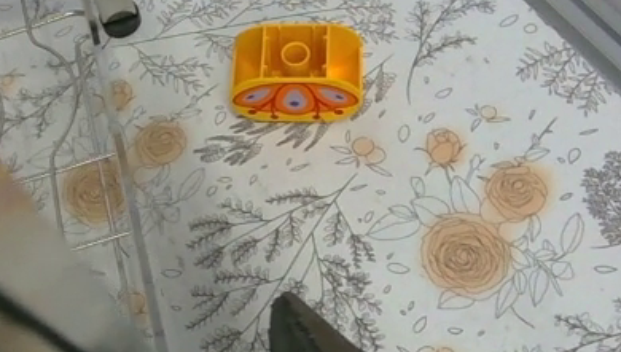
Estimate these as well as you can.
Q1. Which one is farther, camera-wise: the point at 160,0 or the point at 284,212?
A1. I think the point at 160,0.

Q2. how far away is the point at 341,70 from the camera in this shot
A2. The camera is 33.3 cm from the point at 341,70.

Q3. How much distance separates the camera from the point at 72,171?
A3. About 35.0 cm.

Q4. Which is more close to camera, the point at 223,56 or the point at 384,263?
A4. Should be the point at 384,263.

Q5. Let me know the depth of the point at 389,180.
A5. About 34.8 cm from the camera.

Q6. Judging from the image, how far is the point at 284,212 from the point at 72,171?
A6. Roughly 11.4 cm in a straight line.

